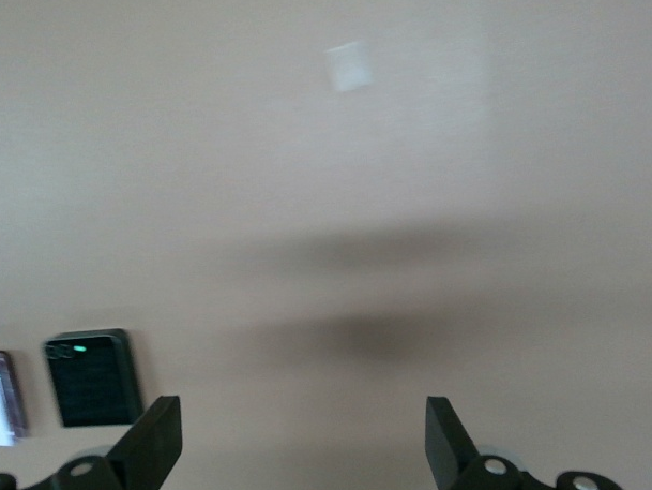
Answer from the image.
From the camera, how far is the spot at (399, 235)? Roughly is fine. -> 0.31 meters.
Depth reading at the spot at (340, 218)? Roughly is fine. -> 0.31 meters.
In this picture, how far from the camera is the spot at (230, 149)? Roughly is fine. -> 0.31 meters.
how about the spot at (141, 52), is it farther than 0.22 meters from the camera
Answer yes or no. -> Yes.
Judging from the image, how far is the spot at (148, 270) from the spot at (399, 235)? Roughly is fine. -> 0.20 meters.
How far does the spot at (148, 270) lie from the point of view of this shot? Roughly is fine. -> 0.34 meters.
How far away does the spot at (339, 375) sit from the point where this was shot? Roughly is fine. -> 0.33 meters.
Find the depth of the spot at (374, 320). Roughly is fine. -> 0.32 meters.
